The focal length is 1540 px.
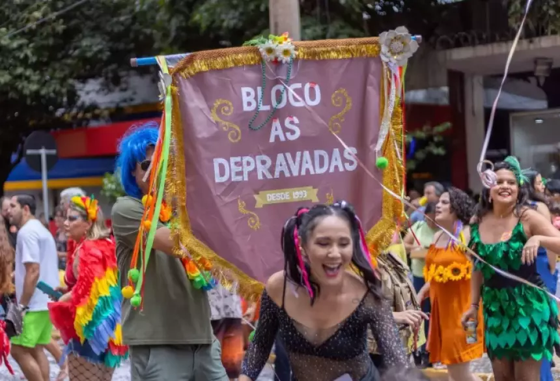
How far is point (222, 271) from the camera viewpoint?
23.2ft

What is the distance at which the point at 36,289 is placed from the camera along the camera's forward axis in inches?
511

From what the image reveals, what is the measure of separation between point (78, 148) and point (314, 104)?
24834mm

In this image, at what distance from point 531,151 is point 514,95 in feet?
3.06

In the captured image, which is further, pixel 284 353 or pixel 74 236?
pixel 74 236

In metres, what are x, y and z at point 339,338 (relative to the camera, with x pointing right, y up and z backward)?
(0.22, -0.54, -5.65)

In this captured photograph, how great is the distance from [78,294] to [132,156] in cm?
360

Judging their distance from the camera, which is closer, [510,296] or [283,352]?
[283,352]

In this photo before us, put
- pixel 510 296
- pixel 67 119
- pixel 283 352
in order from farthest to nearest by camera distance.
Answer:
pixel 67 119
pixel 510 296
pixel 283 352

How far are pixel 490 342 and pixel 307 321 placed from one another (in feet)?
14.1

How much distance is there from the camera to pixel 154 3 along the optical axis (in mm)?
22122

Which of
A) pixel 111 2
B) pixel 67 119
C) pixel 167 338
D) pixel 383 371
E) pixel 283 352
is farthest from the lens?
pixel 67 119

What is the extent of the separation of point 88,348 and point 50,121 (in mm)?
21185

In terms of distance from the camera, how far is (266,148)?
23.4 feet

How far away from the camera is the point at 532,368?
9.59 m

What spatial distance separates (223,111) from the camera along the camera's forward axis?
7154mm

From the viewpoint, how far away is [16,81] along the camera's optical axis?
26438 mm

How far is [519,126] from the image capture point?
971 inches

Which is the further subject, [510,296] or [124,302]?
[510,296]

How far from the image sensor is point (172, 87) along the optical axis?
707cm

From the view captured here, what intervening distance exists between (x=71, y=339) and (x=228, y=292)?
4.18 ft

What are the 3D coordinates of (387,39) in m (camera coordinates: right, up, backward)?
(0.50, 0.70, -7.10)

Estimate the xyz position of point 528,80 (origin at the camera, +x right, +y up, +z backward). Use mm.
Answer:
(3880, 1719, -24017)
